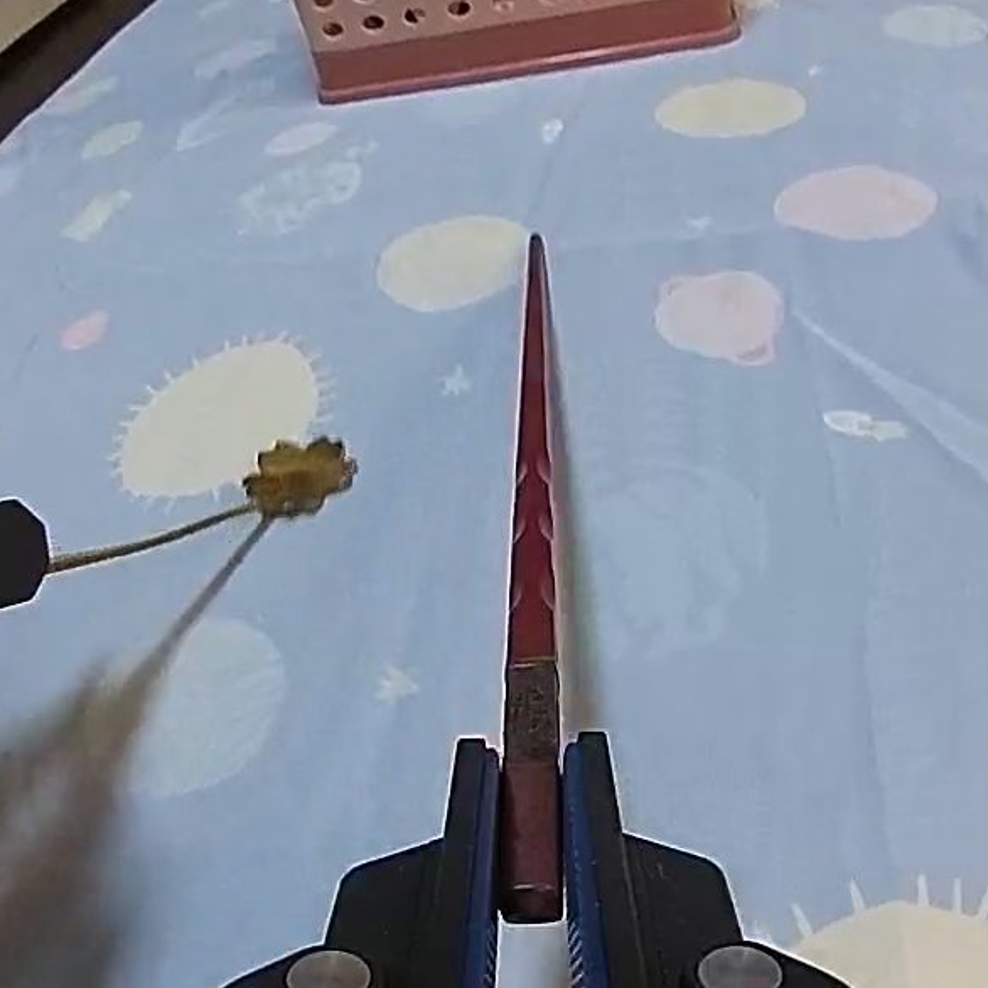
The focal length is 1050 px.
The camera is 16.5 centimeters above the table.
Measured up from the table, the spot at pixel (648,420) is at 0.0 centimeters.
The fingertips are 4.8 centimeters off the table.
